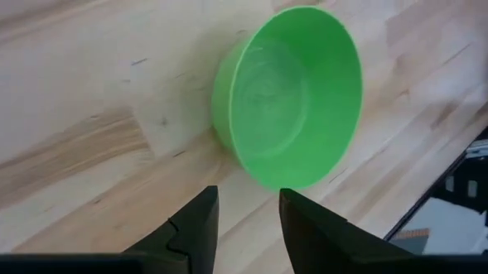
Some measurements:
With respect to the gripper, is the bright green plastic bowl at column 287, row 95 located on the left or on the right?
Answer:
Right, that's it.
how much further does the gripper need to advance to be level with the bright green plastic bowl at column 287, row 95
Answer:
About 12.6 cm.
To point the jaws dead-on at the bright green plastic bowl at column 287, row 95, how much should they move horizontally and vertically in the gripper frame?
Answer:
The gripper should go 4.1 cm right and 2.4 cm up.
